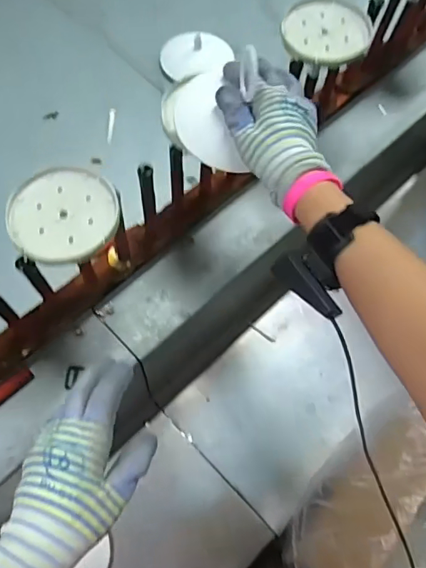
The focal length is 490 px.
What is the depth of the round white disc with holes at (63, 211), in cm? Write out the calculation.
Endpoints: (5, 217), (120, 217)
Physical size ≈ 11.8 cm
Size in the image = 120 - 5 = 115 px
Distance = focal length * physical size / size in the image = 490 * 11.8 / 115 = 50.3 cm
